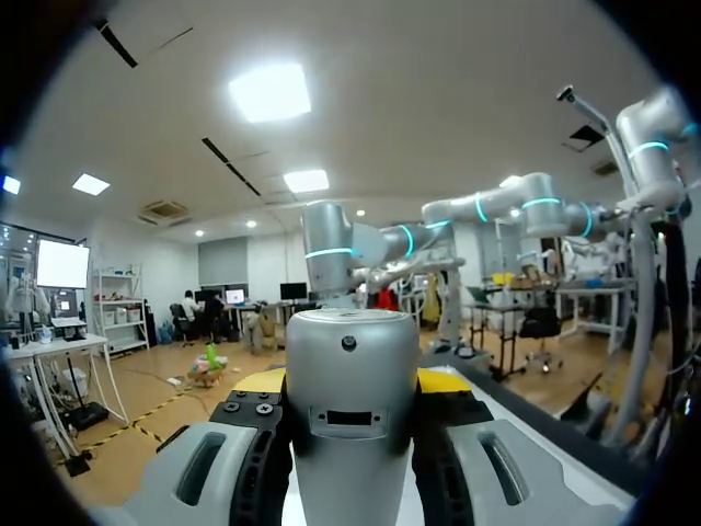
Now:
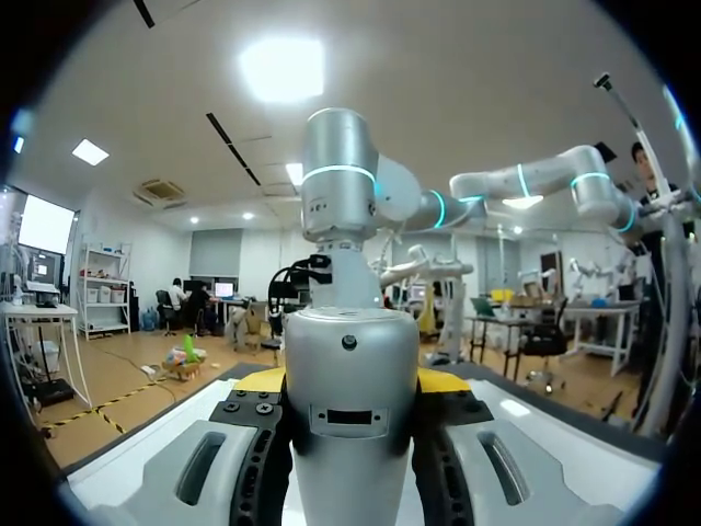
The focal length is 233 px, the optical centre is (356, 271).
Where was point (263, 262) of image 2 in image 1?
[270, 266]
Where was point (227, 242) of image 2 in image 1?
[233, 250]
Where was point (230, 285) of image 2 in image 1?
[241, 291]
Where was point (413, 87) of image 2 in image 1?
[395, 94]
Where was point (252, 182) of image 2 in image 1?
[252, 193]
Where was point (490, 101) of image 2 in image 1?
[471, 99]
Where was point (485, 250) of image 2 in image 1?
[482, 236]
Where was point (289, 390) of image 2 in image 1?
on the gripper
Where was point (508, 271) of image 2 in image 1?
[507, 255]
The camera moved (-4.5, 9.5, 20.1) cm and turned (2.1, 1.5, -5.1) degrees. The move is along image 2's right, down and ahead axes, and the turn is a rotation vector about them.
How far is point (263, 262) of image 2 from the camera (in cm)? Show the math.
Same point in image 1: (270, 266)
Lens distortion: small
Corrected for the turn = (270, 266) rotated by (-2.1, -1.5, 5.1) degrees = (263, 267)
Disparity in y = 267 - 262 = 5 px, too small to triangulate
Depth ≈ 460.2 cm
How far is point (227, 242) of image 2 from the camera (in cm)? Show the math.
Same point in image 1: (233, 250)
Lens distortion: too large to triangulate
Depth ≈ 455.1 cm
